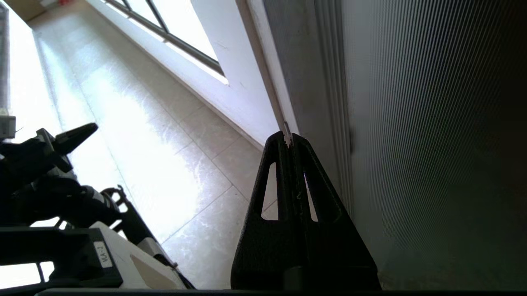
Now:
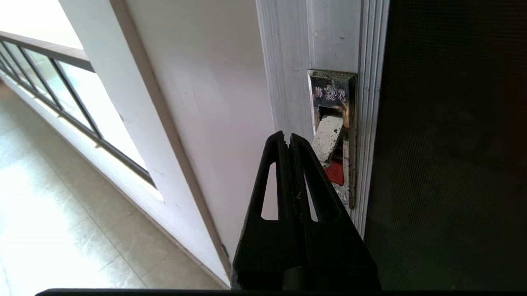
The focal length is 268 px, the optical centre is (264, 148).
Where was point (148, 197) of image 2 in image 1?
[214, 84]
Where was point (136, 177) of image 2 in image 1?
[202, 66]
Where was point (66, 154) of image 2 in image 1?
[139, 58]
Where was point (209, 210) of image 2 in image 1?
[273, 82]
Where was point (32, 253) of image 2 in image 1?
[126, 137]
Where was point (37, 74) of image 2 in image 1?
out of view
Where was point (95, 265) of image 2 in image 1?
[173, 149]
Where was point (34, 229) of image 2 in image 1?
[124, 119]
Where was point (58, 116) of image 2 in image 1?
[128, 17]
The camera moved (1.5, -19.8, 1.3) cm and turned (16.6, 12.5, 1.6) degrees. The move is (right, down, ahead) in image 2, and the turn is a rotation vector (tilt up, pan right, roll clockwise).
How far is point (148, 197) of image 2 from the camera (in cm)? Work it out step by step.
Match in image 1: (214, 84)
Lens distortion: small
With the camera's turn undone = (214, 84) rotated by (-16.6, -12.5, -1.6) degrees = (151, 164)
Shift in y = 164 - 197 = -33 px
Pixels from centre = 164 - 148 = 16 px
Depth = (focal length · move down - pixels from centre · move ahead) / shift = (268 · (-19.8) - 16 · 1.3) / (-33) = (-5306.4 - 20.8) / (-33) = -5327.2 / (-33) = 161.4 cm
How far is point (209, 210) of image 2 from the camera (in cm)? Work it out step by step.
Match in image 1: (273, 82)
Lens distortion: small
With the camera's turn undone = (273, 82) rotated by (-16.6, -12.5, -1.6) degrees = (213, 161)
Shift in y = 161 - 210 = -49 px
Pixels from centre = 161 - 148 = 13 px
Depth = (focal length · move down - pixels from centre · move ahead) / shift = (268 · (-19.8) - 13 · 1.3) / (-49) = (-5306.4 - 16.9) / (-49) = -5323.3 / (-49) = 108.6 cm
